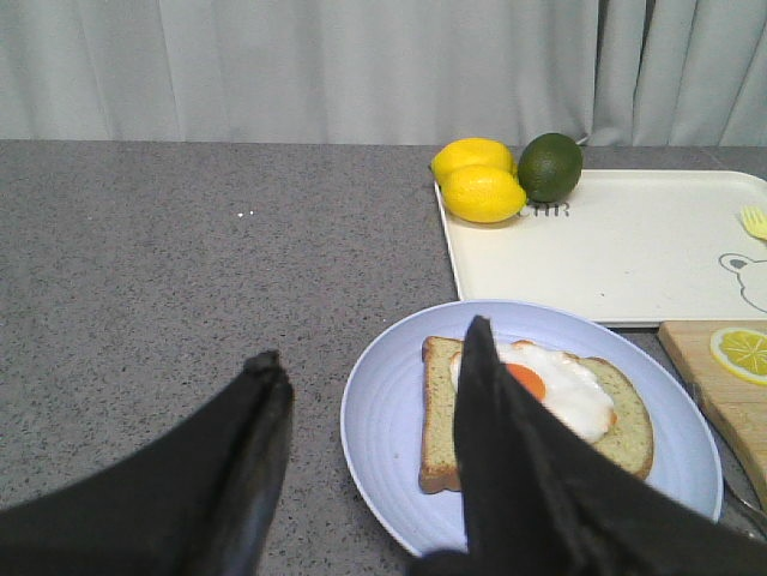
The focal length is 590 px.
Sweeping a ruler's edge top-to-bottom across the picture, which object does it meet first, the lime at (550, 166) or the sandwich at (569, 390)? the lime
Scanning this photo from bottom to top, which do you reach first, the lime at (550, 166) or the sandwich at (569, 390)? the sandwich
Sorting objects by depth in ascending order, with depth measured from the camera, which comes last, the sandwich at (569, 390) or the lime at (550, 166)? the lime
